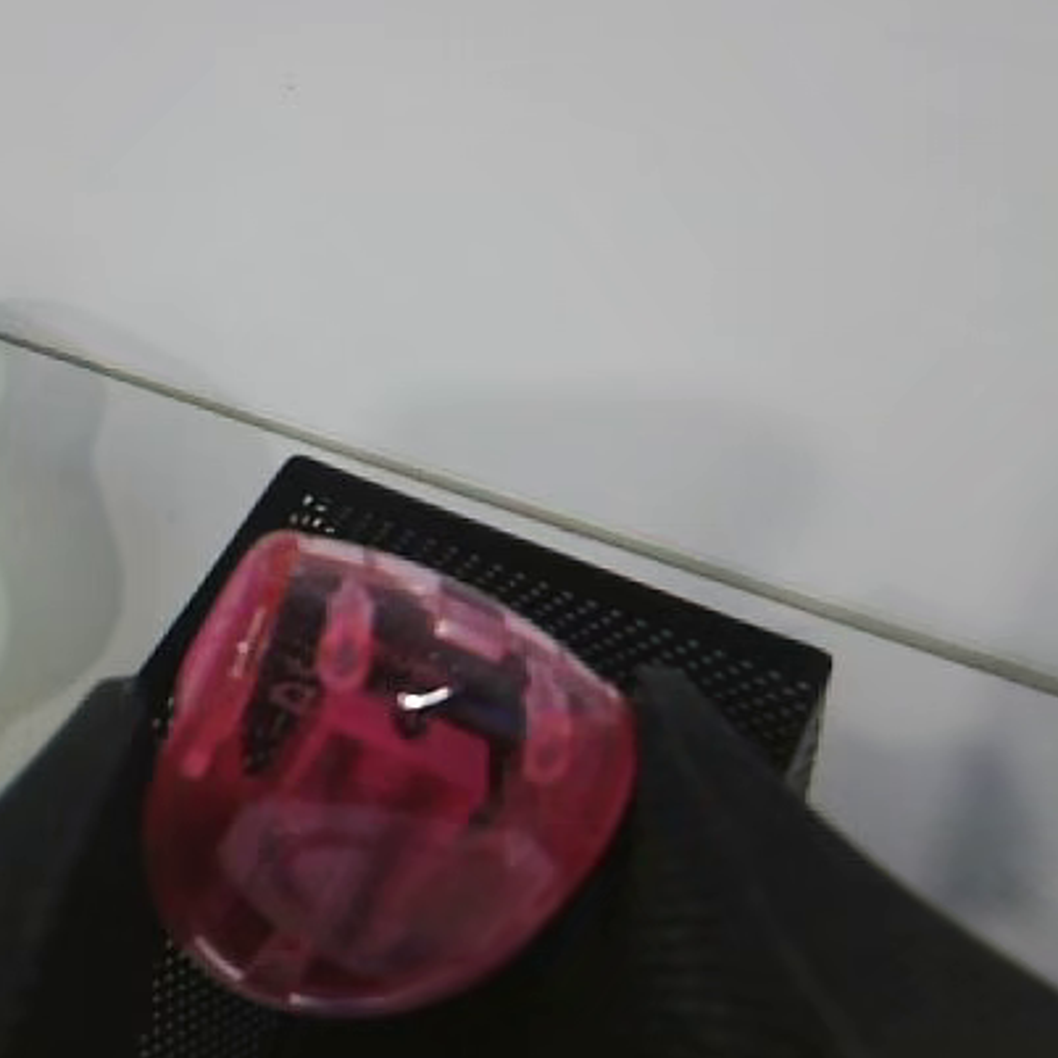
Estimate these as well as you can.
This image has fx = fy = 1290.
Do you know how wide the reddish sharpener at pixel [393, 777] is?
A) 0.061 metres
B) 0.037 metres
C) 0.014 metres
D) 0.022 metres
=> B
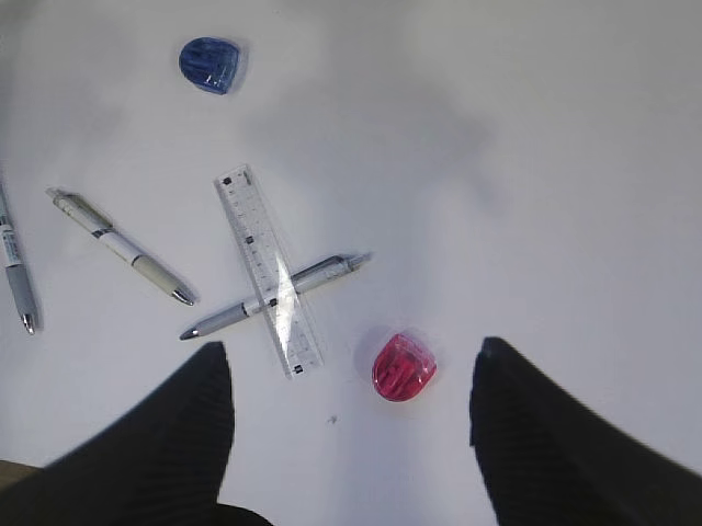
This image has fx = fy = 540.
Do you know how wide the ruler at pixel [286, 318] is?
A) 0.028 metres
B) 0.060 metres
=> A
